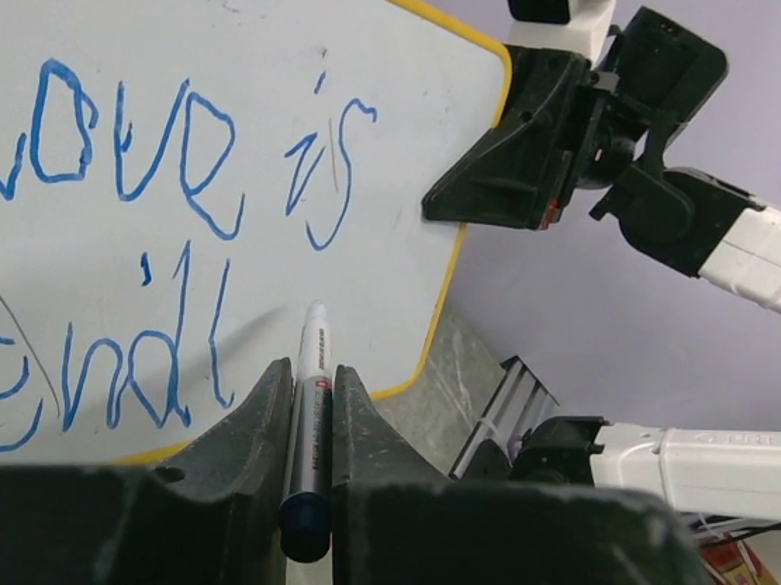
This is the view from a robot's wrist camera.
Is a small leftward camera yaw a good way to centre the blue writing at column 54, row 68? yes
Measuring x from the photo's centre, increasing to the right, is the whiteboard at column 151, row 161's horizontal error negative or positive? negative
